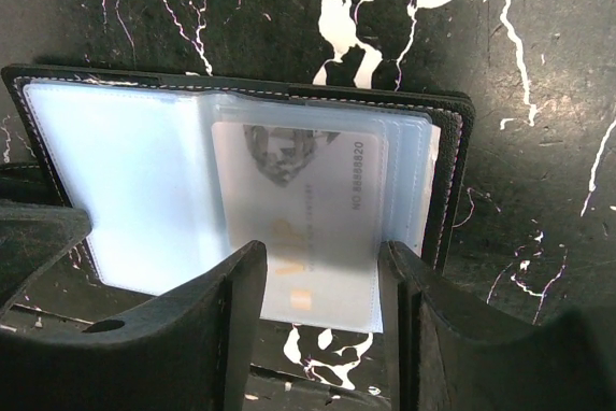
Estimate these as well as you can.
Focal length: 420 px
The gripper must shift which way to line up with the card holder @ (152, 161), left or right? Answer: The answer is left.
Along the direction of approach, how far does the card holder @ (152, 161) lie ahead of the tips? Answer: 0.025 metres more.
